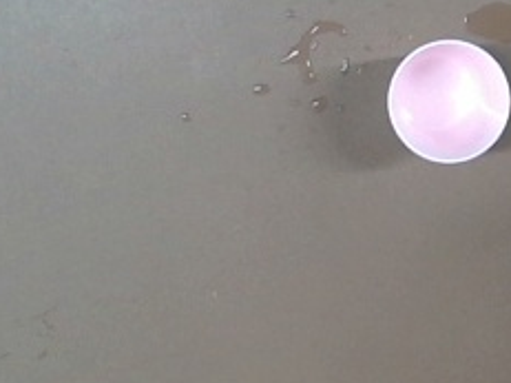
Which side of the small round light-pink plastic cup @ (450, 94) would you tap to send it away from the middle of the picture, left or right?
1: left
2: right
1
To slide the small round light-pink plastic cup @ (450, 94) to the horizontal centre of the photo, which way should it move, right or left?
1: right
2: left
2
